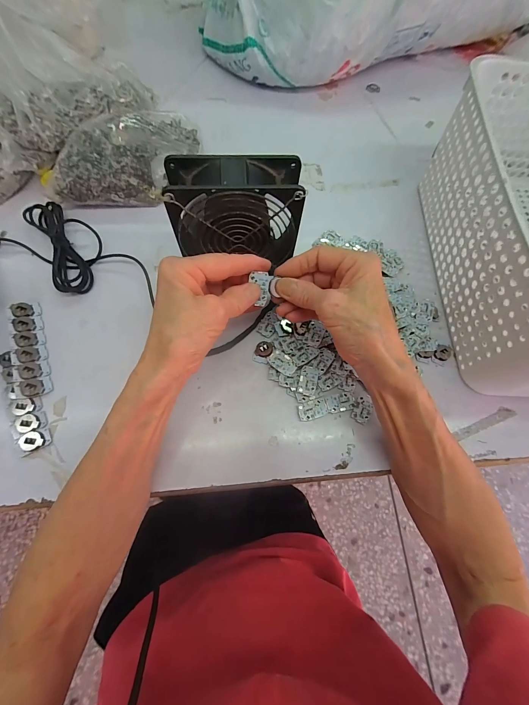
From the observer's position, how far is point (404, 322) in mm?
306

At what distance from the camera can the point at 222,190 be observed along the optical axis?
0.221 meters

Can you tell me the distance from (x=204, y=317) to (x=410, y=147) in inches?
18.34

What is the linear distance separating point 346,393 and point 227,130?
1.364 ft

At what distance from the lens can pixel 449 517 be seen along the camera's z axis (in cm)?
22.4

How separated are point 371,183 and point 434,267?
0.522ft

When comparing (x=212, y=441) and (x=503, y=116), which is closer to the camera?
(x=212, y=441)

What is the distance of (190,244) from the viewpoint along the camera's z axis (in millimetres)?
268

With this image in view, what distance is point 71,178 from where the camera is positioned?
12.65 inches

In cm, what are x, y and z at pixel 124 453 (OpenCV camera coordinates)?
(-10.3, 7.4, 20.3)

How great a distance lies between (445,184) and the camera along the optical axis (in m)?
0.319

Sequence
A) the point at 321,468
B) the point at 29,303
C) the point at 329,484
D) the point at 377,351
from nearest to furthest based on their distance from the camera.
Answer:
the point at 377,351
the point at 321,468
the point at 29,303
the point at 329,484

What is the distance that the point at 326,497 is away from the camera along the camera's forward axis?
0.976 metres

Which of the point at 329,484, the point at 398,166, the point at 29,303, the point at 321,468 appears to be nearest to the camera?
the point at 321,468

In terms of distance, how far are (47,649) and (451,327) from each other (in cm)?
43.7

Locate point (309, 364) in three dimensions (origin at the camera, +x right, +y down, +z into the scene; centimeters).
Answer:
(4.6, 1.2, 28.6)

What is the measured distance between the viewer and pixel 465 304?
0.930ft

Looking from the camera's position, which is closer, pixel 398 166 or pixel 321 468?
pixel 321 468

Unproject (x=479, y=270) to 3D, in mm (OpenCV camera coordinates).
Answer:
(203, -77, 259)

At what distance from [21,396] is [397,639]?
122.4 cm

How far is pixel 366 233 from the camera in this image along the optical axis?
37.1cm

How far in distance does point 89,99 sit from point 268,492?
0.599 m

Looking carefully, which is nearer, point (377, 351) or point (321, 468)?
point (377, 351)
